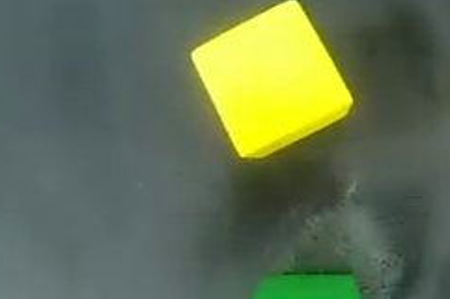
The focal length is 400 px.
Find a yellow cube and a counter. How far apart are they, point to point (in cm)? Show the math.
Yellow cube: at (271, 79), depth ≈ 8.9 cm
Counter: at (42, 191), depth ≈ 13.1 cm
Gap in the image plane ≈ 9.2 cm
Depth gap = 13.1 - 8.9 = 4.2 cm
Distance = √(gap in the image plane² + depth gap²) = √(9.2² + 4.2²) = 10.1 cm
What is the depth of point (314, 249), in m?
0.12
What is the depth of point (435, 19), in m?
0.11
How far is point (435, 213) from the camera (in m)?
0.11
